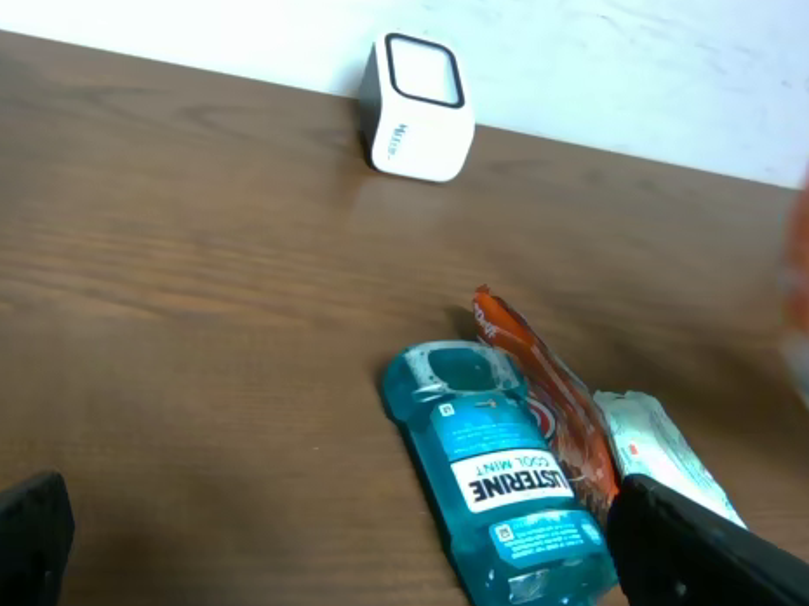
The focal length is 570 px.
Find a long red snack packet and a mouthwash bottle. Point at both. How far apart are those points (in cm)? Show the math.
Long red snack packet: at (562, 406), depth ≈ 29.9 cm
Mouthwash bottle: at (519, 530), depth ≈ 23.3 cm
Offset across the image ≈ 5.9 cm
Depth offset = 29.9 - 23.3 = 6.6 cm
Distance = √(offset across the image² + depth offset²) = √(5.9² + 6.6²) = 8.9 cm
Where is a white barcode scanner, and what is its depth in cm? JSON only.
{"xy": [414, 110], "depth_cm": 45.9}
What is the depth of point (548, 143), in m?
0.669
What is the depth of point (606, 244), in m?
0.522
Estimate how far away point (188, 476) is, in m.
0.244
